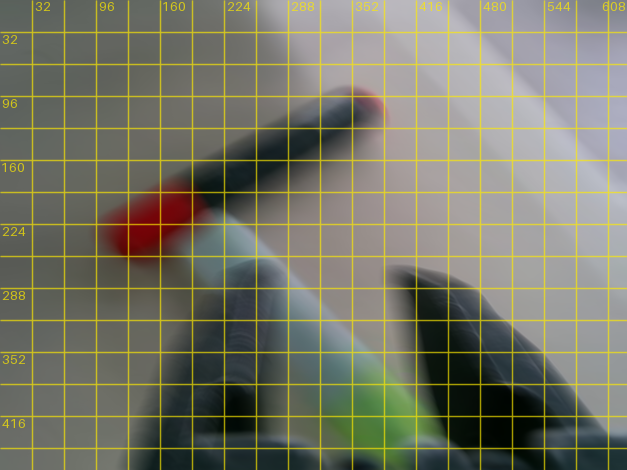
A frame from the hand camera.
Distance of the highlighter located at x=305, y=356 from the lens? 11.6 centimeters
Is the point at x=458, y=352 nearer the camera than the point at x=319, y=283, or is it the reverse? The point at x=458, y=352
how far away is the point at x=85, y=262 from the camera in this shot 12.7 centimeters
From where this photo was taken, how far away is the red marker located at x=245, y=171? 14.0 centimeters
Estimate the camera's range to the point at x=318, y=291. 13.5 centimeters
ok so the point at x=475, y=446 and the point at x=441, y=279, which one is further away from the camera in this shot The point at x=441, y=279
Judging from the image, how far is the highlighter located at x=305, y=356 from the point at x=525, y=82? 17.2 centimeters
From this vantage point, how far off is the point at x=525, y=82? 18.9 centimeters
